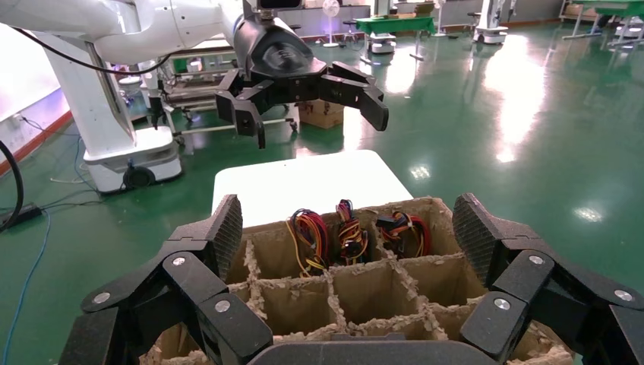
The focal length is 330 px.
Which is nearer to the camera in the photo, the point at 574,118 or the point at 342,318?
the point at 342,318

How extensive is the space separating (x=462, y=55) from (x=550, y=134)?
3.222 meters

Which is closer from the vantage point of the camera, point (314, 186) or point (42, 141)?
point (314, 186)

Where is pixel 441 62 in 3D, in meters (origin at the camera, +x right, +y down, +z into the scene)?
(1.873, -1.980, 5.306)

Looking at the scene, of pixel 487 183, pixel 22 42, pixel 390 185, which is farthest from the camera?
pixel 22 42

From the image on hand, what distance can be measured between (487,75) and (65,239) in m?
5.086

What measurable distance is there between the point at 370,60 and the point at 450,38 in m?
2.636

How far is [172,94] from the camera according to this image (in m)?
2.938

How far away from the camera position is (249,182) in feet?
3.493

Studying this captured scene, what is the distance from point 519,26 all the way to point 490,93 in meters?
5.297

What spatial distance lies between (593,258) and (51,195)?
12.007 ft

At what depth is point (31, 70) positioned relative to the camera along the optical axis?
340.1 centimetres

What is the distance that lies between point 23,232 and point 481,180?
10.446 feet

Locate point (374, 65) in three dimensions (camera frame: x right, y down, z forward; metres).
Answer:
(0.792, -1.946, 5.360)

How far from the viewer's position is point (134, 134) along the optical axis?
2451 millimetres

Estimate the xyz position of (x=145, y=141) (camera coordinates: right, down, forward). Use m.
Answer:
(-1.342, -0.334, 2.460)

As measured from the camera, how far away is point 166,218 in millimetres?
2223

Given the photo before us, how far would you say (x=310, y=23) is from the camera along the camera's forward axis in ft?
24.994

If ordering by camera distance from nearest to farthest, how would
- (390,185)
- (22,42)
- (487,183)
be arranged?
1. (390,185)
2. (487,183)
3. (22,42)

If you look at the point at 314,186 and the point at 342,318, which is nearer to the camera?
the point at 342,318

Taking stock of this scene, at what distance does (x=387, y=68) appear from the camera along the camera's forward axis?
514.0cm

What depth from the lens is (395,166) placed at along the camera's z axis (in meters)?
2.680

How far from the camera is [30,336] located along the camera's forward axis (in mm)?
1533
